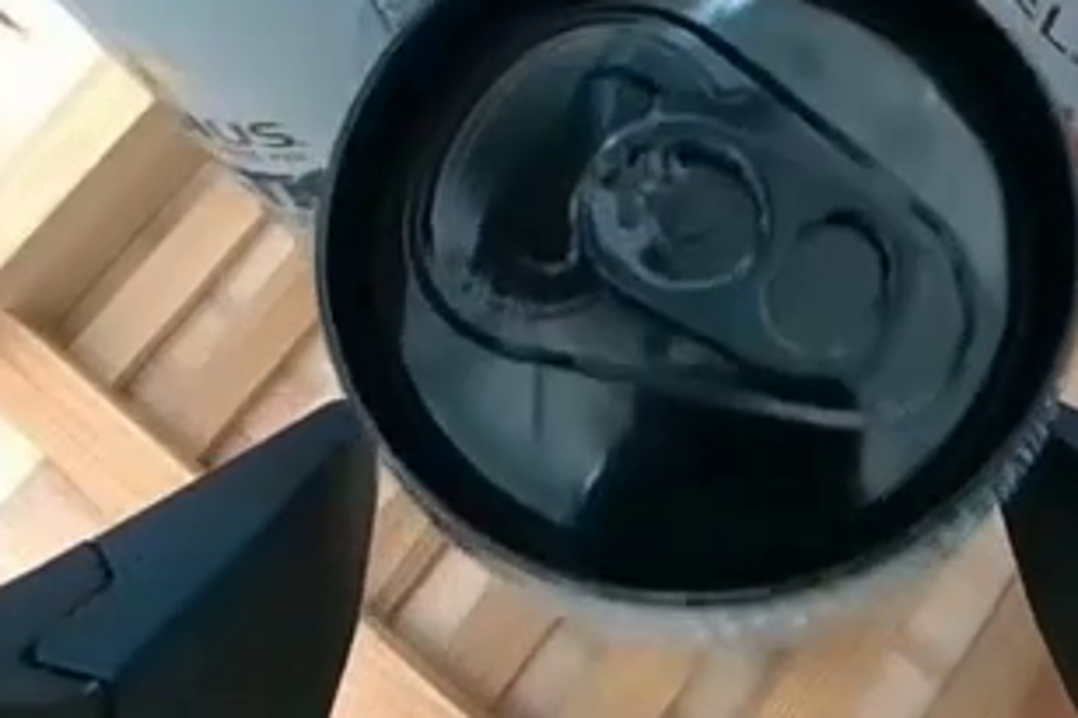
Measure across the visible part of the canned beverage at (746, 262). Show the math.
Actual size ≈ 5.6 cm
Opposite edges: (320, 262), (1076, 262)
Size in pixels = 1076 − 320 = 756 px
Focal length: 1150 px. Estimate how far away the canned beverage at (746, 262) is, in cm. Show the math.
Depth = focal length × actual size / size in pixels = 1150 × 5.6 / 756 = 8.5 cm
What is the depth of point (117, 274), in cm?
26.0
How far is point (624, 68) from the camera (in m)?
0.090
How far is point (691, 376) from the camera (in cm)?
8.3
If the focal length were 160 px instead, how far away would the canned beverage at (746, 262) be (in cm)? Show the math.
Depth = focal length × actual size / size in pixels = 160 × 5.6 / 756 = 1.2 cm
